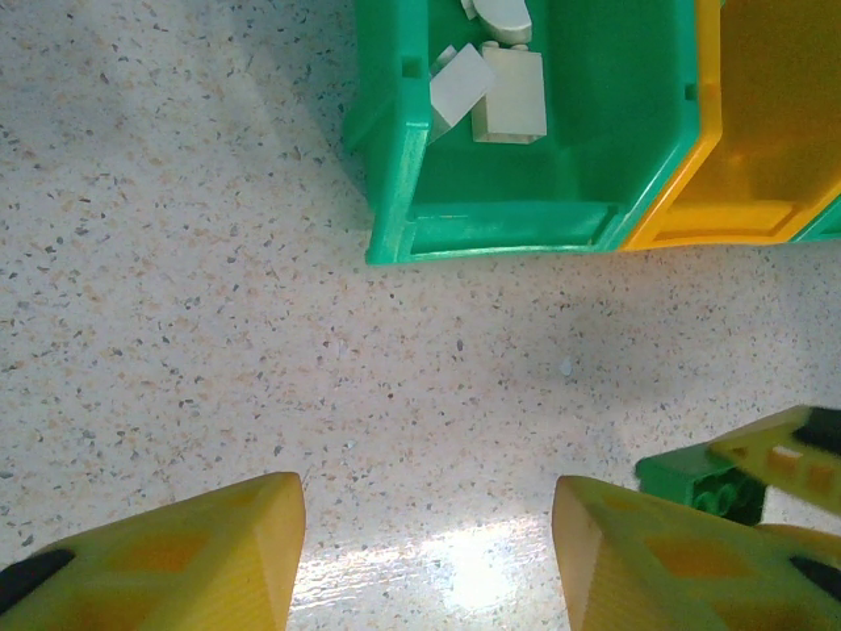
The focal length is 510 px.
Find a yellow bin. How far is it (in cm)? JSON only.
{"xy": [769, 178], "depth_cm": 28.2}
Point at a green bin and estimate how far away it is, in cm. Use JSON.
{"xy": [570, 191], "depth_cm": 25.1}
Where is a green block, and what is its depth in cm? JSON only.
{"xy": [687, 476], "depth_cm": 18.1}
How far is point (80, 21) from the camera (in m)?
0.186
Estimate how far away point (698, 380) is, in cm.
30.5
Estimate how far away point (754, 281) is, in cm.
32.1
